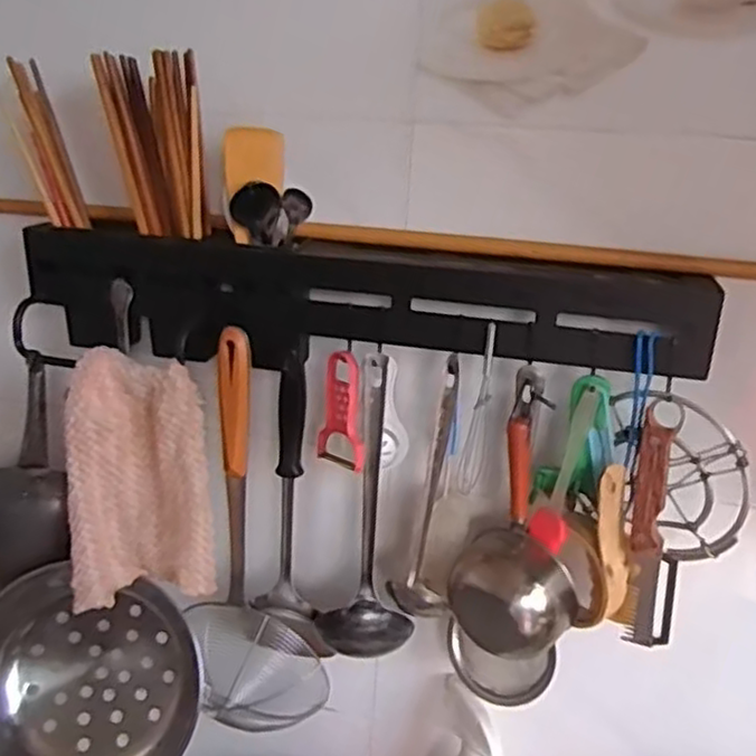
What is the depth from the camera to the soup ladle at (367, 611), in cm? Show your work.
Edge pixels: (365, 357), (392, 652)
Physical size across the line of sight ≈ 26.2 cm
Apparent size = √((392 - 365)² + (652 - 357)²) = 296 px
Focal length ≈ 760 px
Depth = focal length × physical size / apparent size = 760 × 26.2 / 296 = 67.3 cm
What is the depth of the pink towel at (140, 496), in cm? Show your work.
Edge pixels: (93, 348), (109, 608)
Physical size across the line of sight ≈ 22.8 cm
Apparent size = √((109 - 93)² + (608 - 348)²) = 260 px
Depth = focal length × physical size / apparent size = 760 × 22.8 / 260 = 66.6 cm
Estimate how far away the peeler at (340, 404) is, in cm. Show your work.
Edge pixels: (340, 350), (340, 466)
Physical size across the line of sight ≈ 9.8 cm
Apparent size = 466 - 350 = 116 px
Depth = focal length × physical size / apparent size = 760 × 9.8 / 116 = 64.2 cm
